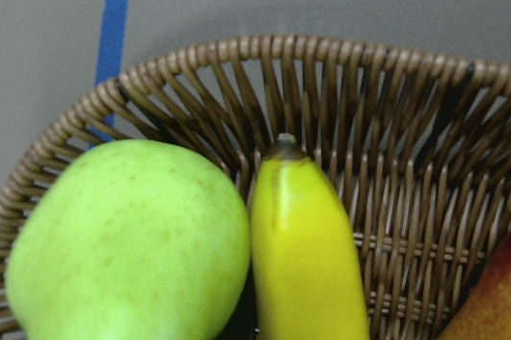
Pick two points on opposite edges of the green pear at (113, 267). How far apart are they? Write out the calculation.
Actual span ≈ 6.5 cm
Edge pixels: (33, 212), (214, 337)
Span in pixels = √((214 − 33)² + (337 − 212)²) = 220 px
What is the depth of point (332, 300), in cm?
13.5
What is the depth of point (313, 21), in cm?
16.9
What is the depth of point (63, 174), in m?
0.136
